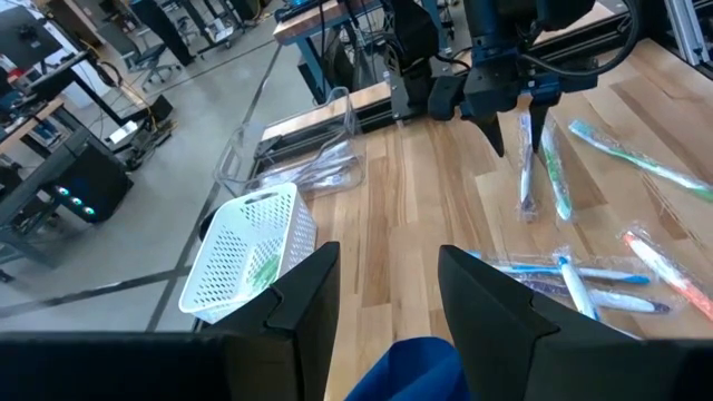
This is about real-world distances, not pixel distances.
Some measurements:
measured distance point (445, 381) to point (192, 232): 239 cm
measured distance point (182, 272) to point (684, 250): 229 cm
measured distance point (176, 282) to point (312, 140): 175 cm
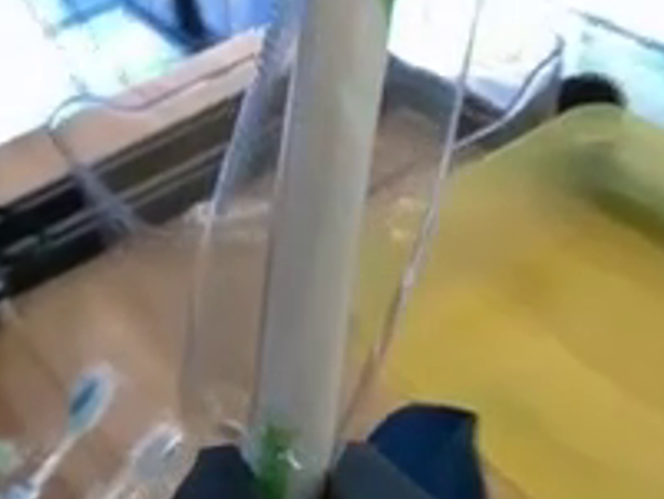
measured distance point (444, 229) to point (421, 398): 10 cm
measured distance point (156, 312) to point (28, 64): 243 cm
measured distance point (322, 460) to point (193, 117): 67 cm
